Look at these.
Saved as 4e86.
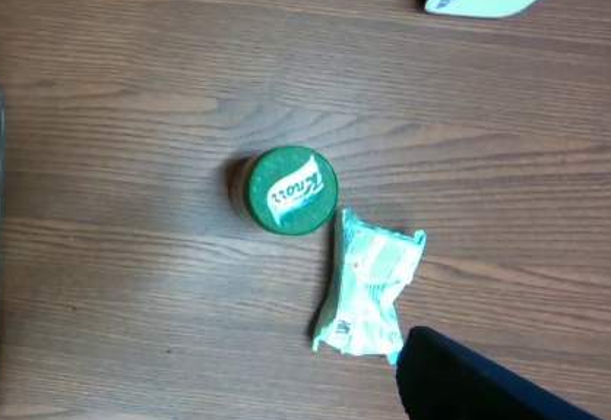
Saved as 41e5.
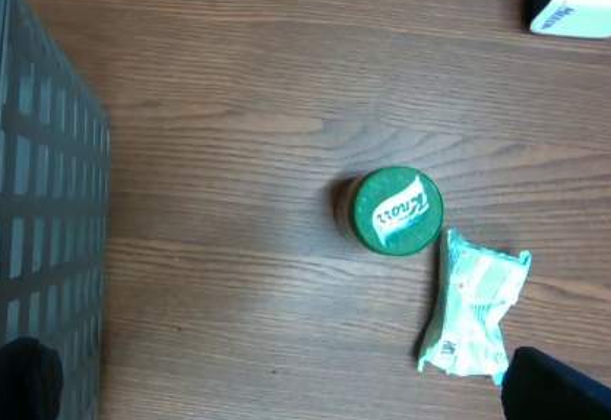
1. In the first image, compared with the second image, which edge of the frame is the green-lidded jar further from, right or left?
Right.
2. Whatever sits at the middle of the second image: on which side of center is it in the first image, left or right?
Left.
